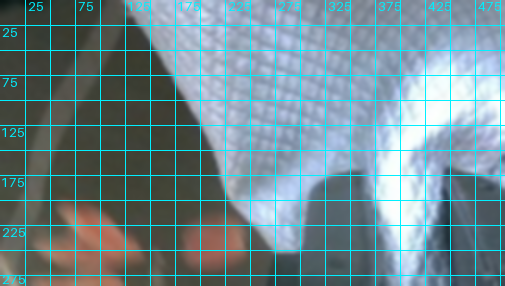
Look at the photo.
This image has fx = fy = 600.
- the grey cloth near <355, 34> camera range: 9 centimetres
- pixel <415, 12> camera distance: 9 centimetres
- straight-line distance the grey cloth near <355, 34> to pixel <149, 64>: 4 centimetres
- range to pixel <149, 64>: 11 centimetres
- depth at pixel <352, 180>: 9 centimetres
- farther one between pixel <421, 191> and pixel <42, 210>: pixel <42, 210>
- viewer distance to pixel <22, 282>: 16 centimetres
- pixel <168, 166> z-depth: 13 centimetres
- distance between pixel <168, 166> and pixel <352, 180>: 5 centimetres
